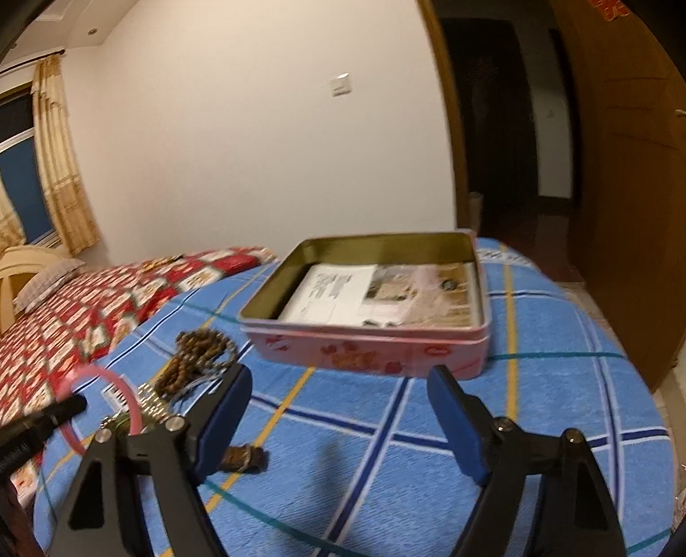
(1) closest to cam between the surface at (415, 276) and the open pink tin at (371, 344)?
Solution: open pink tin at (371, 344)
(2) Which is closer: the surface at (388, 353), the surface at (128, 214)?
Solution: surface at (388, 353)
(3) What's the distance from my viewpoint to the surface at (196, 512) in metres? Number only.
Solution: 0.036
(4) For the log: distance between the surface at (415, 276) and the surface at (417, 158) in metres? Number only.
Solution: 1.008
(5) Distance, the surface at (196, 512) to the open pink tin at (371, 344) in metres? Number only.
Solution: 0.151
